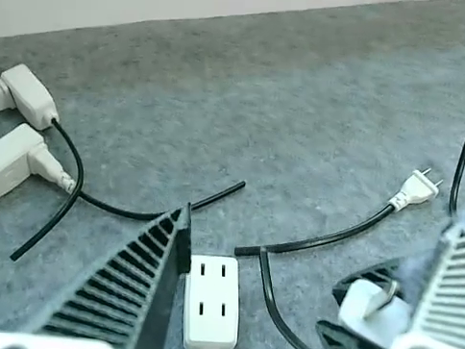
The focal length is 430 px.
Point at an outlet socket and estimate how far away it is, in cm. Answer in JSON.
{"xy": [210, 297], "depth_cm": 25.3}
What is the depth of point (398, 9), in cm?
50.5
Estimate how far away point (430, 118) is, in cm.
39.3
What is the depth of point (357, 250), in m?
0.30
